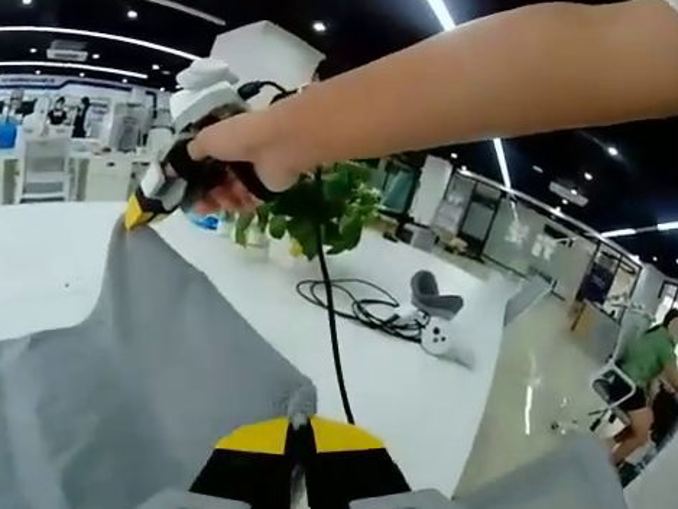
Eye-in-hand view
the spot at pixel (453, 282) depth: 1.3 m
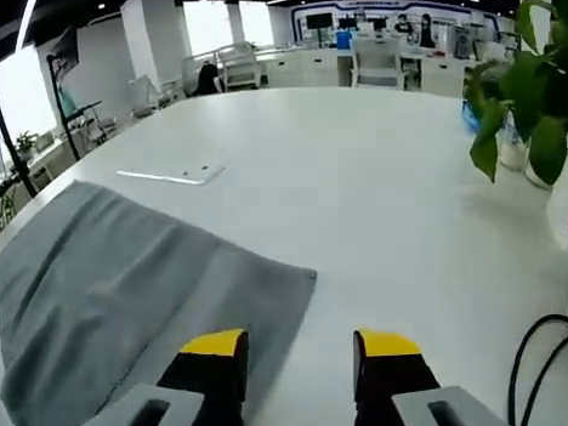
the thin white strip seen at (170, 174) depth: 0.4 m
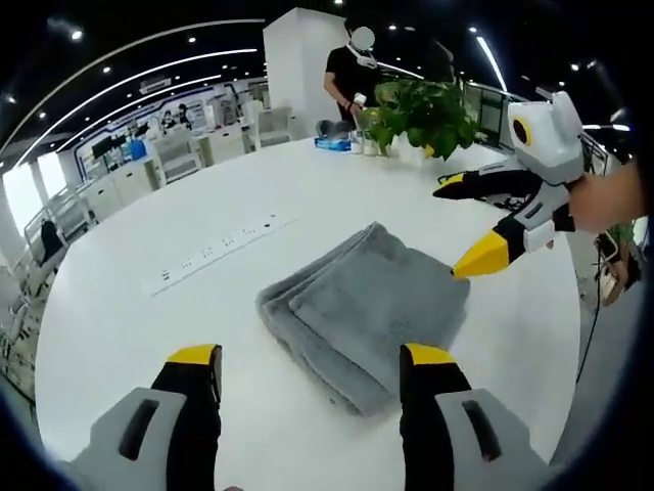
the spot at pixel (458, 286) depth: 0.2 m
